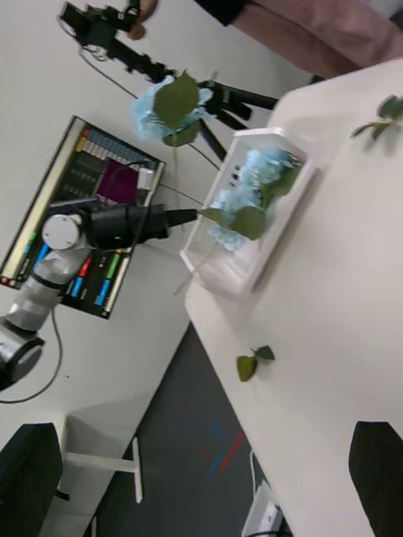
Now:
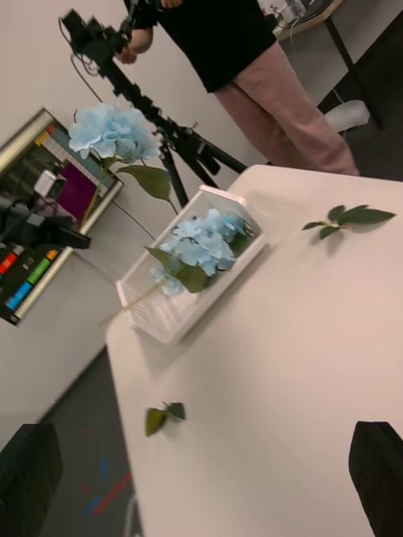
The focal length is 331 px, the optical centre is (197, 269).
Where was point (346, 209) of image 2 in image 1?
[397, 98]
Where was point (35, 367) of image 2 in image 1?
[135, 353]
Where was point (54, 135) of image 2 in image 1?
[90, 138]
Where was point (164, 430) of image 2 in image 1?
[258, 374]
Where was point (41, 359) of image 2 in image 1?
[138, 345]
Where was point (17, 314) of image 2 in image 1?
[105, 309]
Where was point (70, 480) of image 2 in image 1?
[191, 444]
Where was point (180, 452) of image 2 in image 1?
[276, 390]
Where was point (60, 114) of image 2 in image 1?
[89, 116]
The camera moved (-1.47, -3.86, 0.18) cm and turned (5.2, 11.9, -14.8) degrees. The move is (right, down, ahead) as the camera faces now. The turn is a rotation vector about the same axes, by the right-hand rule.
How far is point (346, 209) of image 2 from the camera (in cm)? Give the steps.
Match in image 1: (397, 98)
Lens distortion: small
Without the rotation = (397, 98) rotated by (-5.2, -11.9, 14.8) degrees = (336, 189)
Disparity in y = 189 − 209 = -20 px
Pixels from centre = 189 − 269 = -80 px
Depth = (focal length × move down − pixels from centre × move ahead) ÷ disparity = (331 × (-3.86) − (-80) × 0.18) ÷ (-20) = (-1277.66 − (-14.4)) ÷ (-20) = -1263.26 ÷ (-20) = 63.2 cm
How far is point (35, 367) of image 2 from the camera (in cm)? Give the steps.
Match in image 1: (135, 353)
Lens distortion: small
Without the rotation = (135, 353) rotated by (-5.2, -11.9, 14.8) degrees = (32, 363)
Disparity in y = 363 − 367 = -4 px, too small to triangulate
Depth ≈ 252.7 cm
